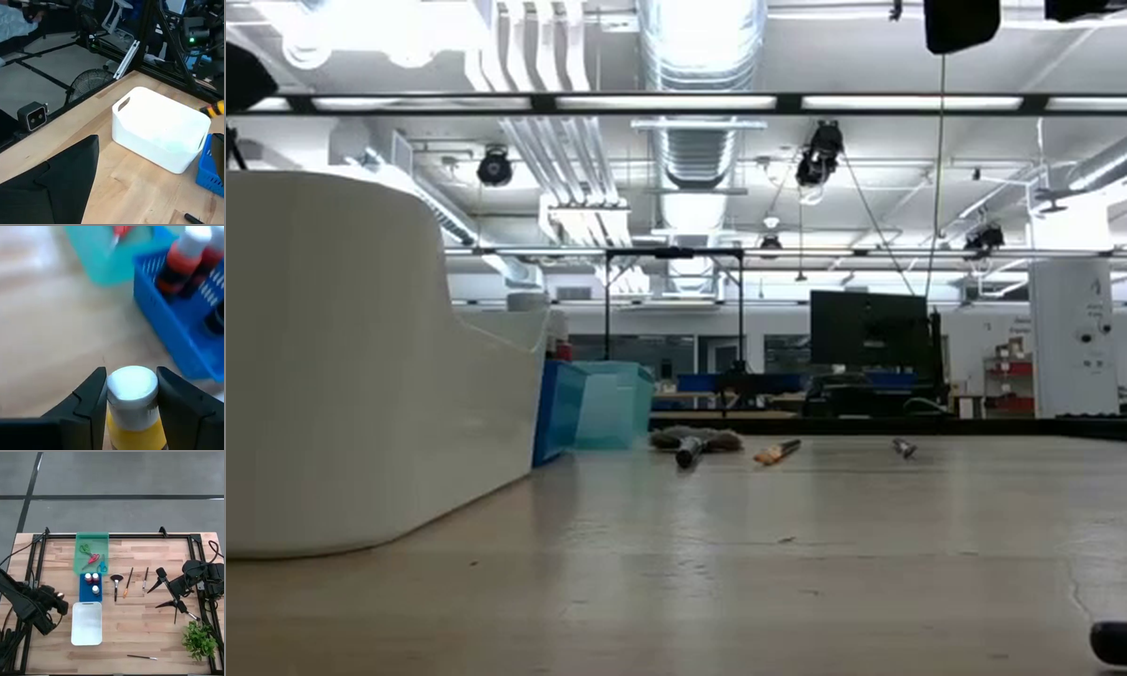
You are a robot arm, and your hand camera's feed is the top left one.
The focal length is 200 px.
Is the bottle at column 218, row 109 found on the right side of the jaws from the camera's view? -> yes
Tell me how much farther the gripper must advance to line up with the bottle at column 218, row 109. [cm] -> 36.2 centimeters
